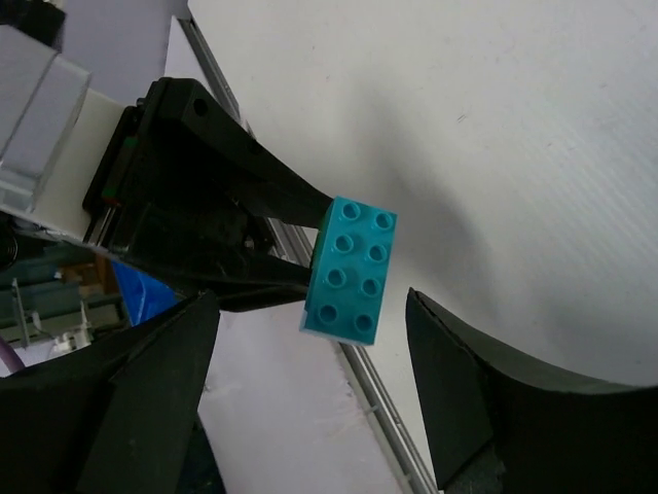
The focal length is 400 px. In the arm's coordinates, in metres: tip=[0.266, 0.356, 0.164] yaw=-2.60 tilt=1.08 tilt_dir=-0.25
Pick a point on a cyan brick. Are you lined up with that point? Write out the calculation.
Cyan brick: pixel (355, 268)
Where the gripper would land if lowered straight down: (516, 251)
Error right in the image ≈ -0.016 m
Error up in the image ≈ 0.003 m
Image right, in the arm's axes = (cos(yaw), sin(yaw)) = (cos(-2.60), sin(-2.60)) = (-0.857, -0.516)
Image up, in the arm's axes = (-sin(yaw), cos(yaw)) = (0.516, -0.857)
Move = error right × image right + error up × image up = -0.016 × (-0.857, -0.516) + 0.003 × (0.516, -0.857) = (0.015, 0.006) m
New position = tip + move = (0.266, 0.356) + (0.015, 0.006) = (0.281, 0.362) m
Length of the move = √(0.015² + 0.006²) = 0.016 m
Lined up (within 0.02 m)? 0.016 < 0.02, so yes
